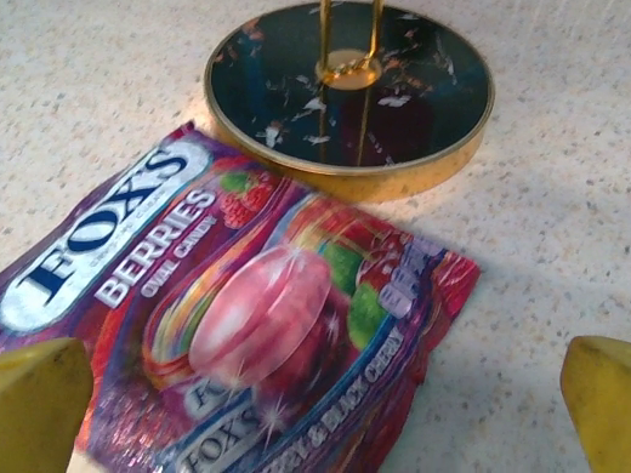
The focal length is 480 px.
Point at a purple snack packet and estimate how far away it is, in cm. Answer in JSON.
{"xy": [233, 305], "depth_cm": 15.2}
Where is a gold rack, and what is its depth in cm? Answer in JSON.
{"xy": [414, 98], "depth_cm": 24.0}
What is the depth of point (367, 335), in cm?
15.2
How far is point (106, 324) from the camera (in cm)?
14.9
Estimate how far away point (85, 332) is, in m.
0.148
